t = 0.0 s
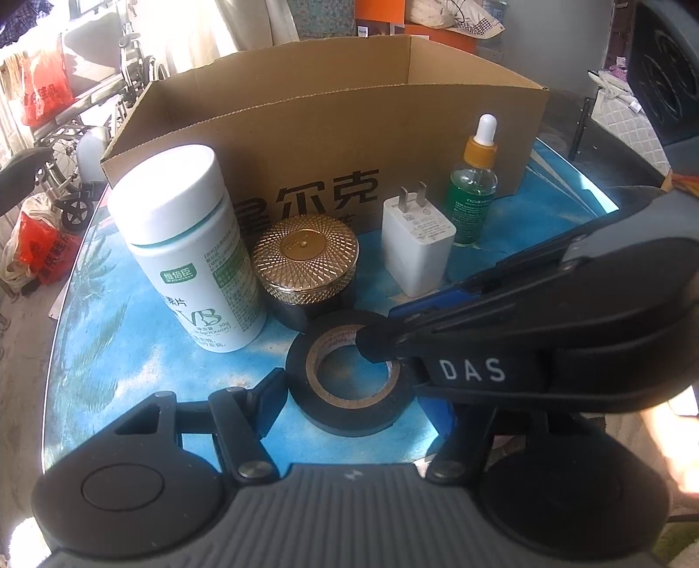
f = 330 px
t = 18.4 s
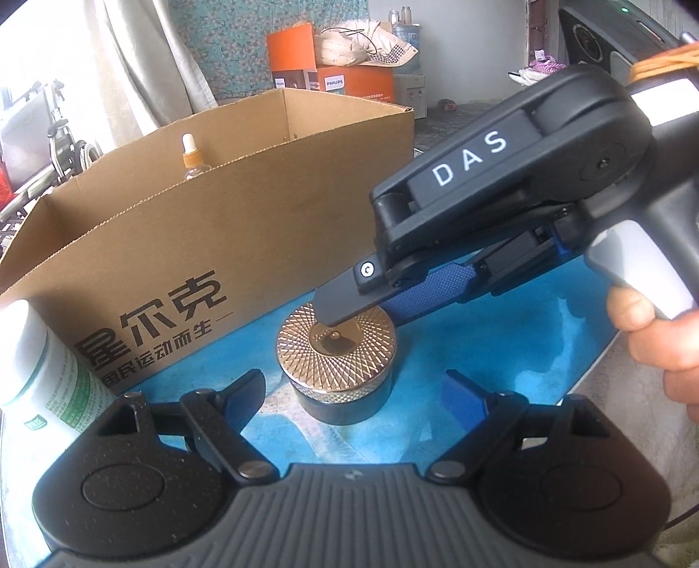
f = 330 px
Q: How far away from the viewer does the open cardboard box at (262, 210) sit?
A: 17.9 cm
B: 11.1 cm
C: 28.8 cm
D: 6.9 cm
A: A
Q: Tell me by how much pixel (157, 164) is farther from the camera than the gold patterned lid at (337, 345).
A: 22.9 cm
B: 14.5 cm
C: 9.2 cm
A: B
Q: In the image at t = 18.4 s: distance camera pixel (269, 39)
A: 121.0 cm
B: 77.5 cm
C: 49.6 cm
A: A
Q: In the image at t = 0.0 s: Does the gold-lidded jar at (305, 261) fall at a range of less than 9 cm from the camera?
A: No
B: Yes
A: A
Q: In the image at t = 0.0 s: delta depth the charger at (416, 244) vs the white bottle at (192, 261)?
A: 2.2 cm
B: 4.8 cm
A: B
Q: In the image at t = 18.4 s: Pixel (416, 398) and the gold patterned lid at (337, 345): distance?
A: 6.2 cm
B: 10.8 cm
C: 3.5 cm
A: A
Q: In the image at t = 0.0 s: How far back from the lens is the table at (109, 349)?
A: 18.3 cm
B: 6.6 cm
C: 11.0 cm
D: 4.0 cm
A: A
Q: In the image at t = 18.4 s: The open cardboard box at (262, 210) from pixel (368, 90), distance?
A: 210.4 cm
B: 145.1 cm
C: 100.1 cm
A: B
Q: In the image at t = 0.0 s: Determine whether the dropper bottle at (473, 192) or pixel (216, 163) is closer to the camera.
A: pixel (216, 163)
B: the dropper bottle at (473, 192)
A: A
